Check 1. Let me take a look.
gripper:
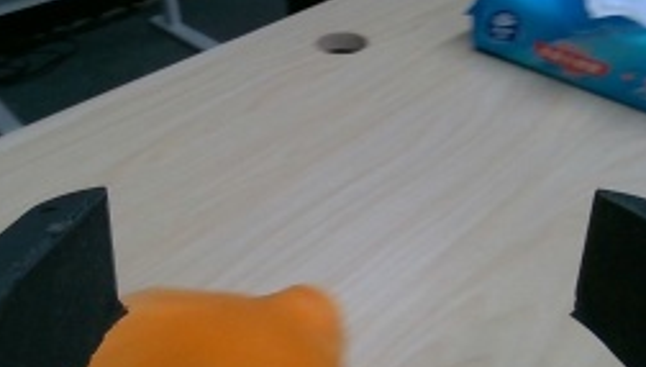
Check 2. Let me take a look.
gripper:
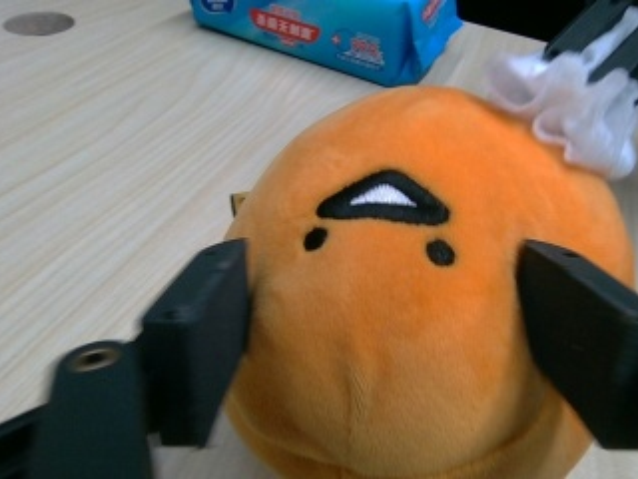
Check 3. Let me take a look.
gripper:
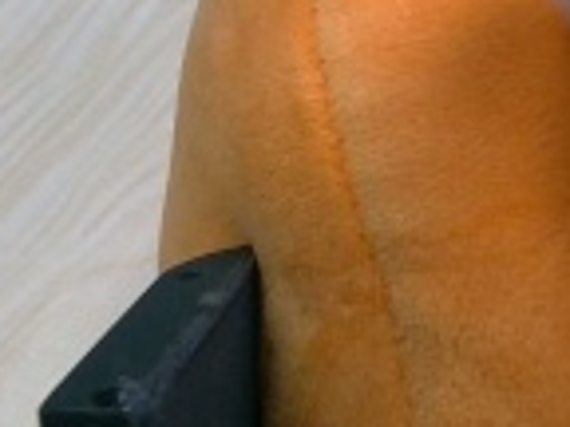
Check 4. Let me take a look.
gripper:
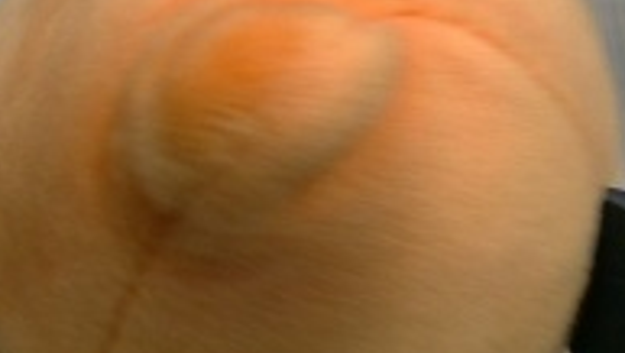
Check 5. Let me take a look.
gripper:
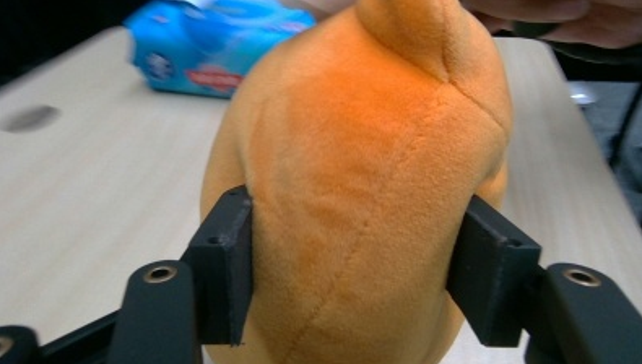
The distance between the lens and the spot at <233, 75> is 32.9 cm.
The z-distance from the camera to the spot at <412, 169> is 7.4 cm.
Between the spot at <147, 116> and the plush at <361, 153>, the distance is 32.7 cm.
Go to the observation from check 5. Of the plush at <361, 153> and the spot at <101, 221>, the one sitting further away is the spot at <101, 221>.
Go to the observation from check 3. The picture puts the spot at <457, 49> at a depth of 7.7 cm.
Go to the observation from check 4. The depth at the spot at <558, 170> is 7.9 cm.
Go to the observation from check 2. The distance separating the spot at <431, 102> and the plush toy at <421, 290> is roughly 4.9 cm.
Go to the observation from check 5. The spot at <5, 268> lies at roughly 21.9 cm from the camera.
